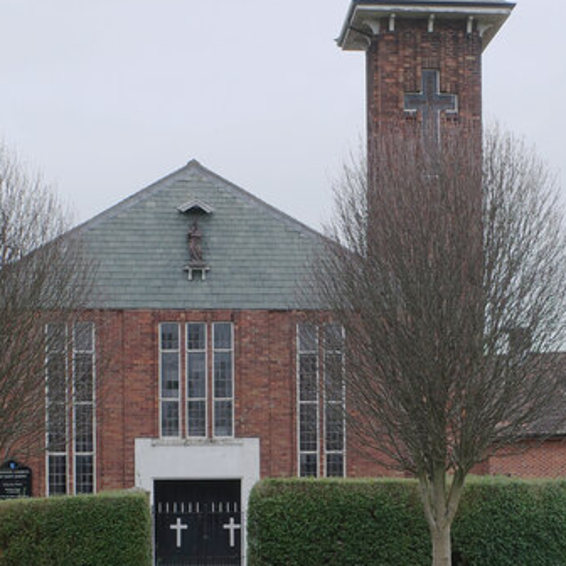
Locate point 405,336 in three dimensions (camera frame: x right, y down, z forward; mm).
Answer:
(1995, 869, 21260)

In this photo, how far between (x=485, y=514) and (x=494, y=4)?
1709 cm

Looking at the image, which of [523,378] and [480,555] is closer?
[523,378]

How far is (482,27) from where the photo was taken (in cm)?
3794

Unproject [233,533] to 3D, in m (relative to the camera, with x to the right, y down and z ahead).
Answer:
(-1.19, 5.99, 30.94)

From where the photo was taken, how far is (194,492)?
1368 inches

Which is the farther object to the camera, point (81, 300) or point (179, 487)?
point (179, 487)

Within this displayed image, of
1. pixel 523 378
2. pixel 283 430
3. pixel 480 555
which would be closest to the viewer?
pixel 523 378

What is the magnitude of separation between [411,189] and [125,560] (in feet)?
30.0

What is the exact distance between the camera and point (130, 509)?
25080 mm

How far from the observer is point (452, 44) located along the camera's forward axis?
37567 millimetres

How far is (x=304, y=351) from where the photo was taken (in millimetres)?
30535

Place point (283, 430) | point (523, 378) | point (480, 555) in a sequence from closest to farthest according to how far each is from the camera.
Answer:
point (523, 378) < point (480, 555) < point (283, 430)

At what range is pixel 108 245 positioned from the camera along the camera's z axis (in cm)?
3550

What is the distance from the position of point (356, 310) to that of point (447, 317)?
1.92 m

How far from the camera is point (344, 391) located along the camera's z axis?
78.1ft

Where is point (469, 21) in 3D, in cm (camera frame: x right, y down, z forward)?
(531, -747, 3747)

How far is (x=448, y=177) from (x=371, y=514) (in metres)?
7.25

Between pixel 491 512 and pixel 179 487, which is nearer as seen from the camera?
pixel 491 512

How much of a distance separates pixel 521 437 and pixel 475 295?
2.99 metres

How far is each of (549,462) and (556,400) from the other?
15.0m

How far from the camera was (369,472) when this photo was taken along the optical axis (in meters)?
35.5
